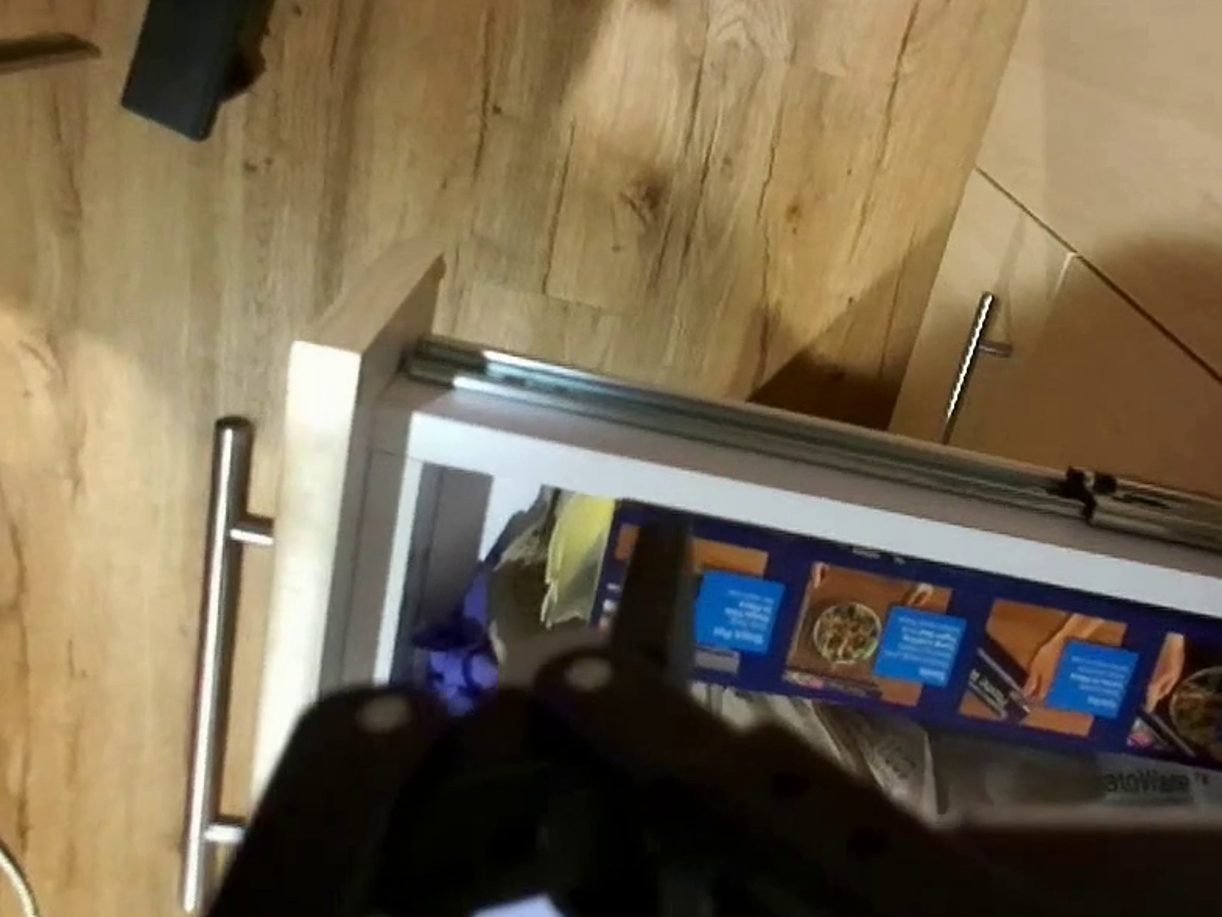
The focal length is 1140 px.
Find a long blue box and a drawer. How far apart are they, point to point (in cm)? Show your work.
Long blue box: at (897, 639), depth ≈ 39.3 cm
Drawer: at (305, 522), depth ≈ 33.1 cm
Offset in the image plane ≈ 18.3 cm
Depth offset = 39.3 − 33.1 = 6.2 cm
Total distance = √(offset in the image plane² + depth offset²) = √(18.3² + 6.2²) = 19.3 cm
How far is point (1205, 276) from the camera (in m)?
0.566
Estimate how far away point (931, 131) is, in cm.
112.6
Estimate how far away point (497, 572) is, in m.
0.415
